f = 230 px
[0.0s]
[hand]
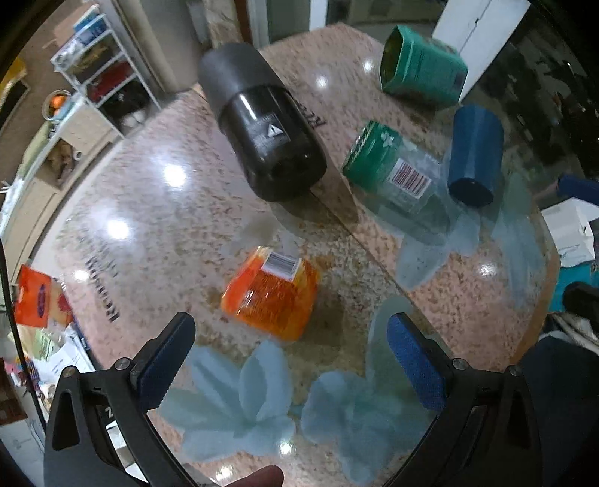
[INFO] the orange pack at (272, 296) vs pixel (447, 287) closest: the orange pack at (272, 296)
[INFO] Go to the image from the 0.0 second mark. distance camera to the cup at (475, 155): 20 centimeters
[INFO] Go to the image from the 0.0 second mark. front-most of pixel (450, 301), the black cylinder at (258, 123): the black cylinder at (258, 123)
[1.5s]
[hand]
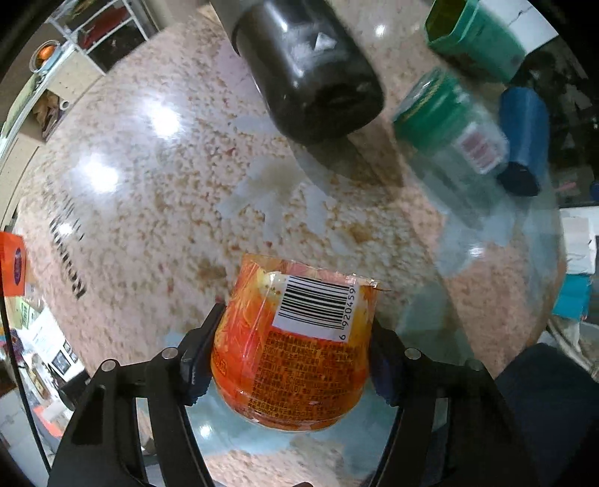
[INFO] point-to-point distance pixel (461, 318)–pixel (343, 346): 16 centimeters
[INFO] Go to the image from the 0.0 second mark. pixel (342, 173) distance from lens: 22 centimeters
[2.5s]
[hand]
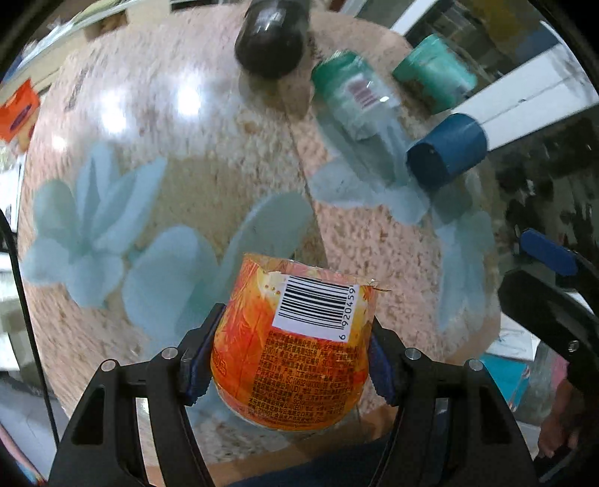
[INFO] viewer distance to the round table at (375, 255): 21 centimeters
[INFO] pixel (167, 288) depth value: 16 centimeters
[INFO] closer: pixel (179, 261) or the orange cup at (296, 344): the orange cup at (296, 344)
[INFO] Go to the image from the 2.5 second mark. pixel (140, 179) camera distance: 16 centimeters
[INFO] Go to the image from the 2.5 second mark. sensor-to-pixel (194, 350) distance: 8 centimeters
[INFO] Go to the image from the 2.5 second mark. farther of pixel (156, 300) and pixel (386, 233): pixel (386, 233)
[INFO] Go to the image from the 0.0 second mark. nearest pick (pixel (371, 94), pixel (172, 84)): pixel (371, 94)
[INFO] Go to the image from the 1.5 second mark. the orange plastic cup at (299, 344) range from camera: 7 centimeters
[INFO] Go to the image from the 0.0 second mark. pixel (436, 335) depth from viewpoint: 22 centimeters
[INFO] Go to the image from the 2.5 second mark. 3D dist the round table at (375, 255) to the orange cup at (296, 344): 16 centimeters
